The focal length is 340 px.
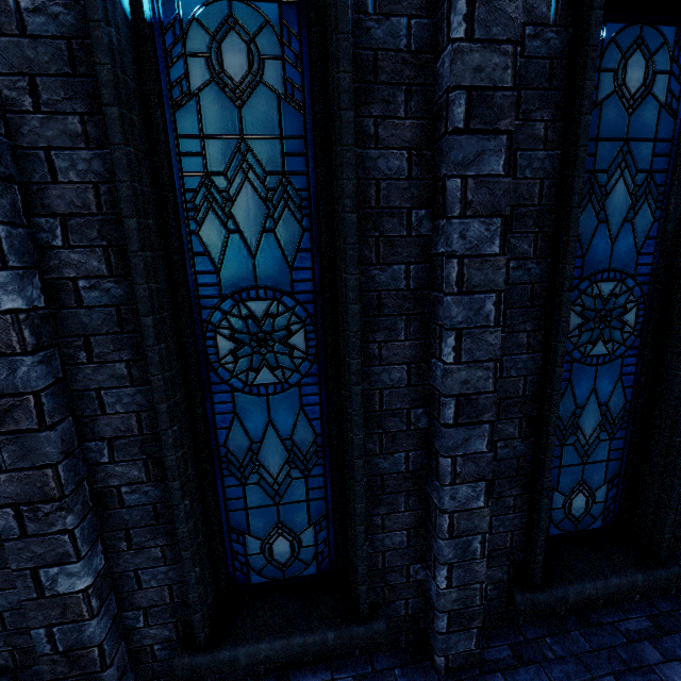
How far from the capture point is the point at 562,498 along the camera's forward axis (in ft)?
11.3

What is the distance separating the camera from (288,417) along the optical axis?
284 centimetres

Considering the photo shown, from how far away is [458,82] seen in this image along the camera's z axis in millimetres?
2006

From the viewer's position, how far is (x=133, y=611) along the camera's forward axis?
9.03ft

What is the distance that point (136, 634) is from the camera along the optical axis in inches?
110

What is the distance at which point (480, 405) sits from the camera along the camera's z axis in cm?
250

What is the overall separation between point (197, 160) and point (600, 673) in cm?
534

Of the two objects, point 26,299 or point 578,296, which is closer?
point 26,299

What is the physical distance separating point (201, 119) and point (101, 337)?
5.29 feet

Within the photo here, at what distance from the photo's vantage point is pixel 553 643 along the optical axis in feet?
10.6

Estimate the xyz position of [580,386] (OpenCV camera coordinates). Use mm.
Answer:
(2254, 435, 3199)

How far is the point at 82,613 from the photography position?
2.39m

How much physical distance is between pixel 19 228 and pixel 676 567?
6076 mm

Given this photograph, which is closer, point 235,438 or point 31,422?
point 31,422

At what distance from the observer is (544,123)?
2396 millimetres

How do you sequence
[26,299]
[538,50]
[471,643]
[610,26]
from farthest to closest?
[471,643], [610,26], [538,50], [26,299]

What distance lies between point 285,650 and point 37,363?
291 centimetres

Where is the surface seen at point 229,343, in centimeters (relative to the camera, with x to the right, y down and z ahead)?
(-86, 2, 264)

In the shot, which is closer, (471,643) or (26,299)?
(26,299)

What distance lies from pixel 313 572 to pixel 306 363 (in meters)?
2.06

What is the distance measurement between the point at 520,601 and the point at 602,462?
1561 millimetres

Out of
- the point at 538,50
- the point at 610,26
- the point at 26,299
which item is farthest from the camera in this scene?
the point at 610,26

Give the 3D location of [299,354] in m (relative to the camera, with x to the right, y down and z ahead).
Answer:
(-0.33, 0.12, 2.74)
